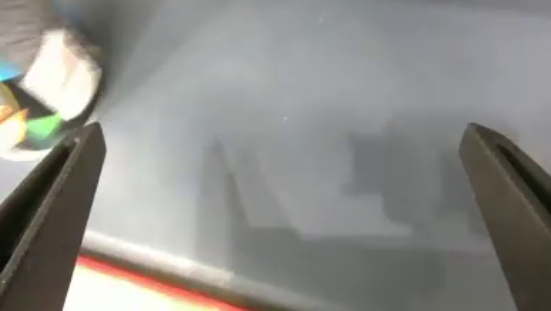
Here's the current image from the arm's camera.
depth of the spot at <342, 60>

That's 0.210m.

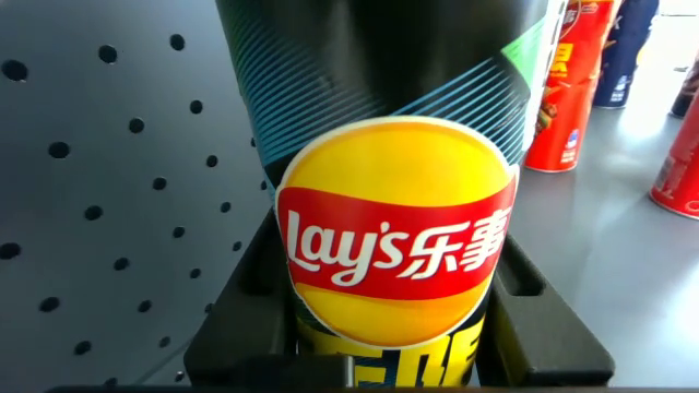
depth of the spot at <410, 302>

That's 0.066m.

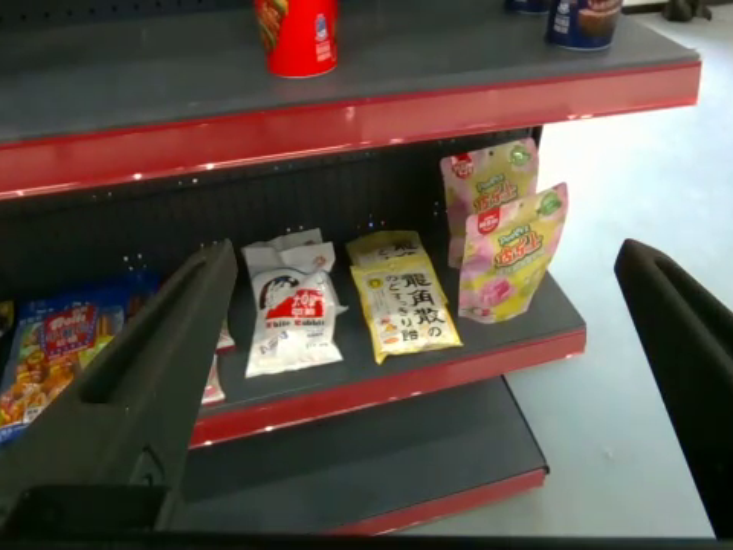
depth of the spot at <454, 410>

That's 1.169m.

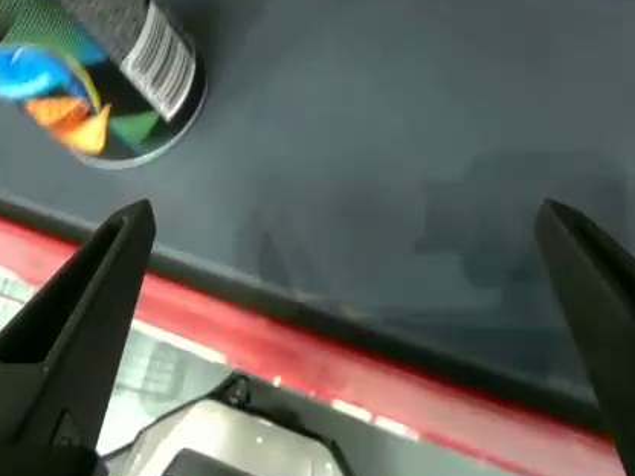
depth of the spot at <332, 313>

That's 0.162m.

